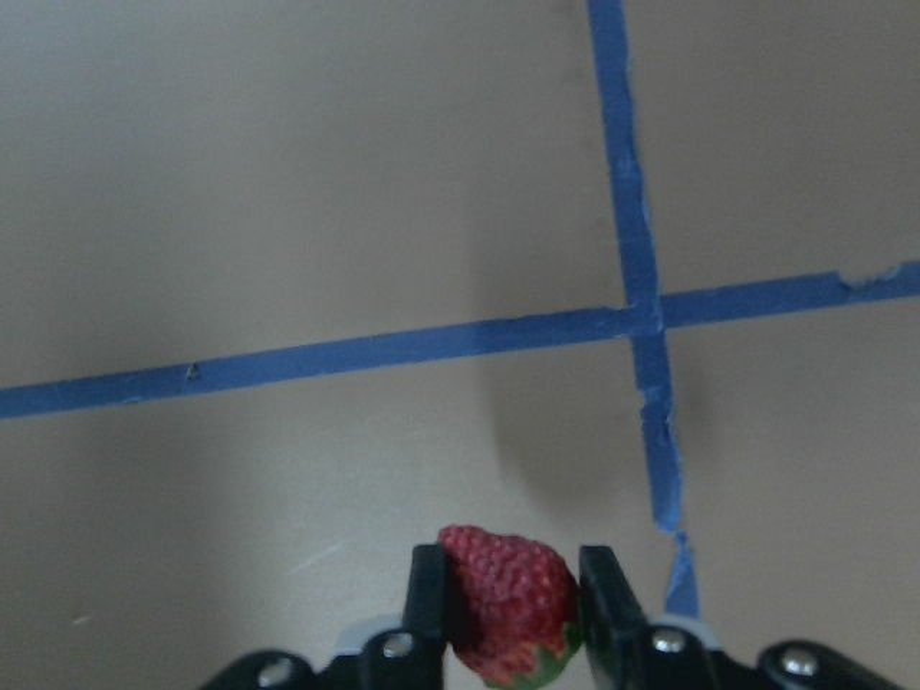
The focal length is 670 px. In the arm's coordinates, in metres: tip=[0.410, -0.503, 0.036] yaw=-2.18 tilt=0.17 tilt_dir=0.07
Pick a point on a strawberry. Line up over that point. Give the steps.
Strawberry: pixel (511, 604)
Going straight down, the gripper lands at: (512, 587)
Offset right in the image ~ 0.001 m
Offset up in the image ~ 0.002 m
Image right, in the arm's axes = (cos(yaw), sin(yaw)) = (cos(-2.18), sin(-2.18)) = (-0.572, -0.820)
Image up, in the arm's axes = (-sin(yaw), cos(yaw)) = (0.820, -0.572)
Move = offset right * image right + offset up * image up = 0.001 * (-0.572, -0.820) + 0.002 * (0.820, -0.572) = (0.001, -0.002) m
Target = tip + move = (0.410, -0.503) + (0.001, -0.002) = (0.411, -0.505) m
Distance to move = sqrt(0.001**2 + (-0.002)**2) = 0.002 m
Lined up before moving (within 0.02 m)? 0.002 < 0.02, so yes
